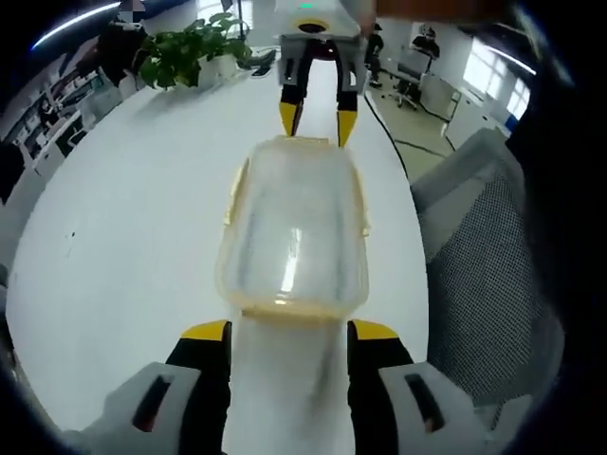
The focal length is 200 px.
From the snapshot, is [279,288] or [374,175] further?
[374,175]

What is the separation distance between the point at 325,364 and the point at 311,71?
879mm

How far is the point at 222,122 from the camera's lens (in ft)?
1.178

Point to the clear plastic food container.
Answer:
(294, 232)

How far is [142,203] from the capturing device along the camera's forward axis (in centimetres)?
24.1

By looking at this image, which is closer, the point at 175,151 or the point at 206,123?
the point at 175,151

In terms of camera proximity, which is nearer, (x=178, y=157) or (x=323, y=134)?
(x=178, y=157)

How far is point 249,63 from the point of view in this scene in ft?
1.969

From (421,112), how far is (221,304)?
12.018 feet

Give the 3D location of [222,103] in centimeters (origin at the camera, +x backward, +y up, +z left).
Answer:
(-41.5, 32.3, 19.7)

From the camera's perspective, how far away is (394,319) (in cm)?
18.4

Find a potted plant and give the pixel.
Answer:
[190, 52]

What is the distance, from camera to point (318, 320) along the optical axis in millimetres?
182

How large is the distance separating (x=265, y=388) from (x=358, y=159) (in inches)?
13.40

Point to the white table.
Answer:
(114, 246)

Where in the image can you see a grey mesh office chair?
(493, 256)

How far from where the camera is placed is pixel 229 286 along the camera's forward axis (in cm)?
18.3

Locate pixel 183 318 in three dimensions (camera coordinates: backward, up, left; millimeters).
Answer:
(-169, -92, 120)

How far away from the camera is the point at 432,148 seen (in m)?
1.844

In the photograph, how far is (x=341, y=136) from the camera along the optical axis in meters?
0.201

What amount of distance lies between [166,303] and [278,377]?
0.140 meters
